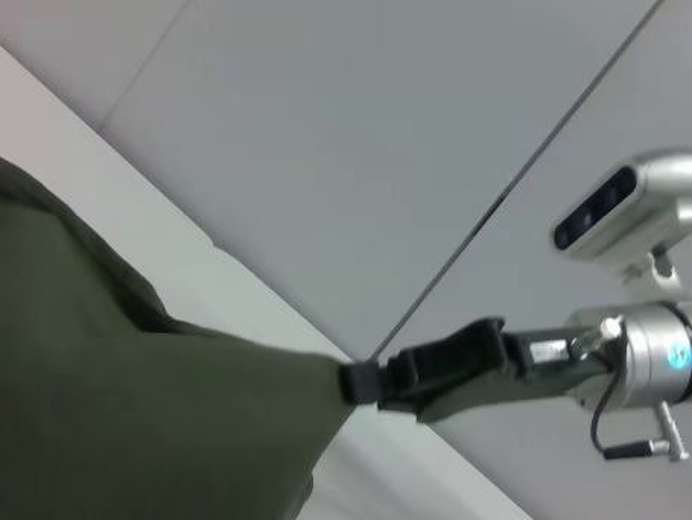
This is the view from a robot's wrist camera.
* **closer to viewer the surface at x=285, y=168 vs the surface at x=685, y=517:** The surface at x=685, y=517.
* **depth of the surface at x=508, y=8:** 85.6 cm.
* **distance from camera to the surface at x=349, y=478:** 59.6 cm.
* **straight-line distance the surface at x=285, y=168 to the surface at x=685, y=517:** 47.6 cm.
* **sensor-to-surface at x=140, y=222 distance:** 78.4 cm.
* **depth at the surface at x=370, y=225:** 88.4 cm.
